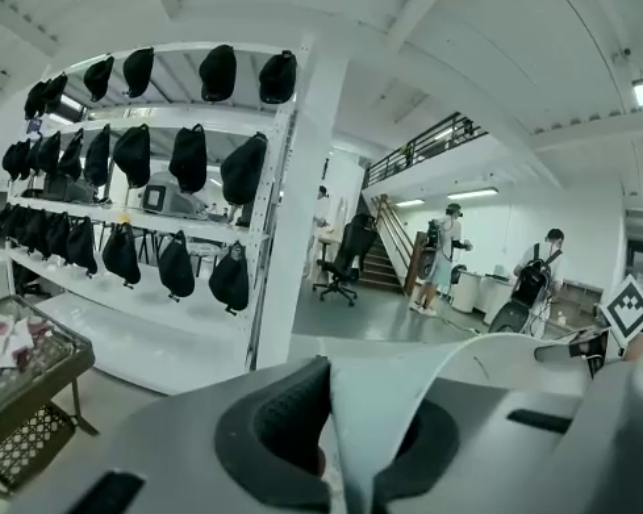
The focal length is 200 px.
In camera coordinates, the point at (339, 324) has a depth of 183.6 cm.
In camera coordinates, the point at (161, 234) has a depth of 254.8 cm.
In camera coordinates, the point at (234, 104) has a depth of 111.3 cm.
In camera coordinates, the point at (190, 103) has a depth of 106.1 cm.
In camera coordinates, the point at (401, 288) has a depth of 371.9 cm.
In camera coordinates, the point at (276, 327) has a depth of 128.5 cm.
